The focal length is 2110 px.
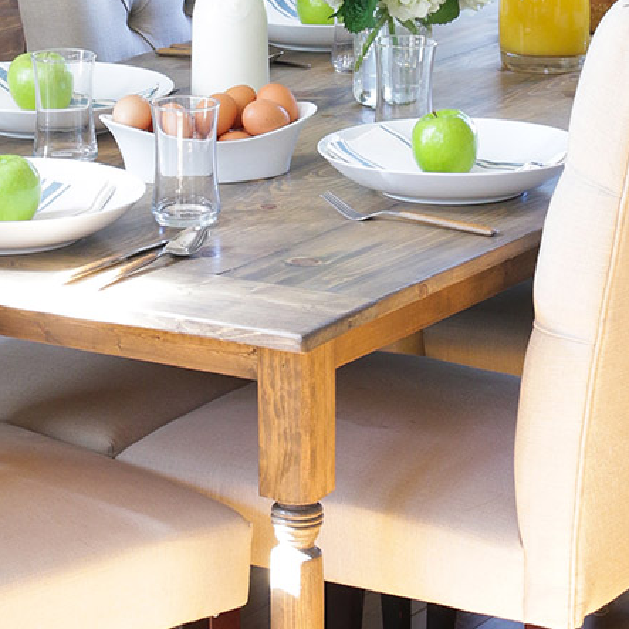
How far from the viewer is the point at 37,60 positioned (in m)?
2.21

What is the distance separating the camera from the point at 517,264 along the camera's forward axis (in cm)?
208

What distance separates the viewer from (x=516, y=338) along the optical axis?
8.40 feet

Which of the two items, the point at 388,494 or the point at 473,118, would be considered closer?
the point at 388,494

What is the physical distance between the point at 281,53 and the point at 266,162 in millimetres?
655

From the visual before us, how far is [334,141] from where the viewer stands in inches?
89.5

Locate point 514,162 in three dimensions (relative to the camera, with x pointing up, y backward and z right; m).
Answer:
(0.16, -2.28, 0.22)

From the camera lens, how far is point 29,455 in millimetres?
2083

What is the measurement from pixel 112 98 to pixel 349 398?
1.84 ft

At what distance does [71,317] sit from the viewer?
186cm

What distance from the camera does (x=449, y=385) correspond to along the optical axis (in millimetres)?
2292

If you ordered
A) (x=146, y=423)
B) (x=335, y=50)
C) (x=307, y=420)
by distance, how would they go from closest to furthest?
(x=307, y=420), (x=146, y=423), (x=335, y=50)

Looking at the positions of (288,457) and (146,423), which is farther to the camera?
(146,423)

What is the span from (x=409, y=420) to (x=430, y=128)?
0.99 ft

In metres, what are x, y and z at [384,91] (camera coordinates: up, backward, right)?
(0.27, -2.51, 0.08)

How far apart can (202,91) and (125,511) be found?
0.69 meters

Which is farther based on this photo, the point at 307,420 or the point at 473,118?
the point at 473,118

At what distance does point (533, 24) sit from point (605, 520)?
3.05ft

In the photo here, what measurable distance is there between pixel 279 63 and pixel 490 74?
29 centimetres

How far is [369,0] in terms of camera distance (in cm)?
245

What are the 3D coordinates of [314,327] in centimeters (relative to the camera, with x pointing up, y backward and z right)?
(-1, -179, 0)

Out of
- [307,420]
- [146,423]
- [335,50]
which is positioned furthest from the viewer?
[335,50]

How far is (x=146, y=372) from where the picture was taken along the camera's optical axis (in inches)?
94.0
